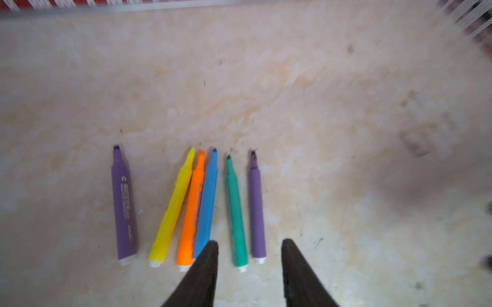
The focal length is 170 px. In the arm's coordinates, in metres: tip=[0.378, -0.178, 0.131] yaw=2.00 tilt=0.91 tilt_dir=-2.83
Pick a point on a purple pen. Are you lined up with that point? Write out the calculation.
Purple pen: pixel (255, 180)
Spot straight below the gripper: (235, 243)
Error right in the picture: about 0.022 m
Error up in the picture: about 0.066 m
Picture right, in the arm's axes = (cos(yaw), sin(yaw)) = (cos(2.00), sin(2.00)) = (-0.416, 0.909)
Picture up, in the arm's axes = (-sin(yaw), cos(yaw)) = (-0.909, -0.416)
Move = error right * picture right + error up * picture up = 0.022 * (-0.416, 0.909) + 0.066 * (-0.909, -0.416) = (-0.069, -0.007) m
Target = tip + move = (0.378, -0.178) + (-0.069, -0.007) = (0.309, -0.185) m
Length of the move = sqrt((-0.069)^2 + (-0.007)^2) = 0.069 m
Lined up (within 0.02 m)? 0.069 >= 0.02, so no
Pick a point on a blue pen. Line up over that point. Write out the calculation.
Blue pen: pixel (204, 227)
Spot straight below the gripper: (235, 243)
Error right in the picture: about -0.035 m
Error up in the picture: about 0.015 m
Picture right, in the arm's axes = (cos(yaw), sin(yaw)) = (cos(2.00), sin(2.00)) = (-0.416, 0.909)
Picture up, in the arm's axes = (-sin(yaw), cos(yaw)) = (-0.909, -0.416)
Move = error right * picture right + error up * picture up = -0.035 * (-0.416, 0.909) + 0.015 * (-0.909, -0.416) = (0.001, -0.038) m
Target = tip + move = (0.378, -0.178) + (0.001, -0.038) = (0.379, -0.216) m
Length of the move = sqrt(0.001^2 + (-0.038)^2) = 0.038 m
Lined up before moving (within 0.02 m)? 0.038 >= 0.02, so no
